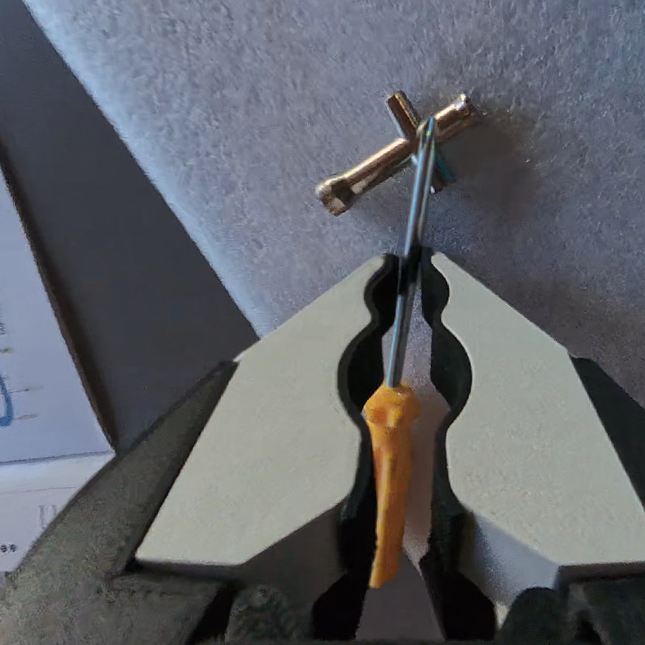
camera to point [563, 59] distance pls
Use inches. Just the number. 4.8
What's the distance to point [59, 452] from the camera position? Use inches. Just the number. 9.0
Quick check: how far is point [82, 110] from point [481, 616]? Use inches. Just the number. 8.3
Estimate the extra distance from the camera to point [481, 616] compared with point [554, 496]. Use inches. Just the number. 4.7
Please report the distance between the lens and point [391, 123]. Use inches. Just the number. 5.6
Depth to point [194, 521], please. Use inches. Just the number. 2.9
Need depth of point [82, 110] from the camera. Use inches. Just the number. 7.0
